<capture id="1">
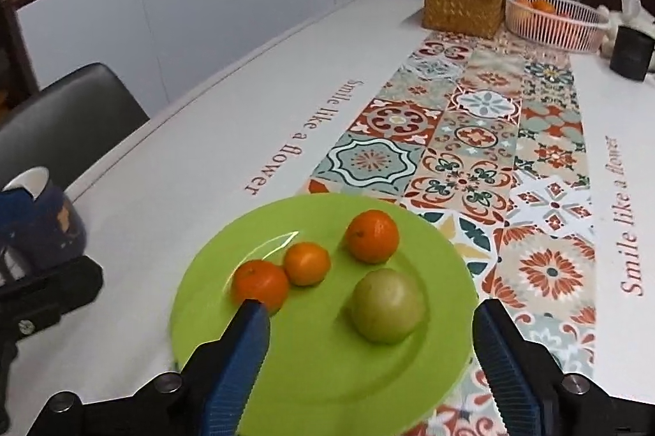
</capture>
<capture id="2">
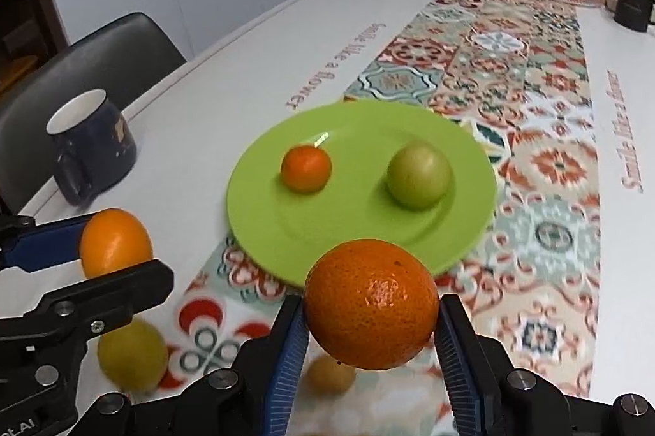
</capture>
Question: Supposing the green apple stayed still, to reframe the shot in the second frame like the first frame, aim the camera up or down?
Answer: up

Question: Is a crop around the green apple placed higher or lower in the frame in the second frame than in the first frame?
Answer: higher

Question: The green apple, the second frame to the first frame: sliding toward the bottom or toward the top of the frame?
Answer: toward the bottom

